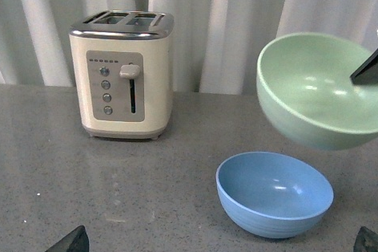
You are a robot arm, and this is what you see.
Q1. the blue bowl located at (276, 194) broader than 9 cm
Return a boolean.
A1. True

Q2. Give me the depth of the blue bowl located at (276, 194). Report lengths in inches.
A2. 16.3 in.

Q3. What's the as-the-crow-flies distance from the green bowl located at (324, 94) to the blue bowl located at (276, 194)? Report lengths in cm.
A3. 13.5 cm.

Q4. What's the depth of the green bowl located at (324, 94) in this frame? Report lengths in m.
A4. 0.375 m.

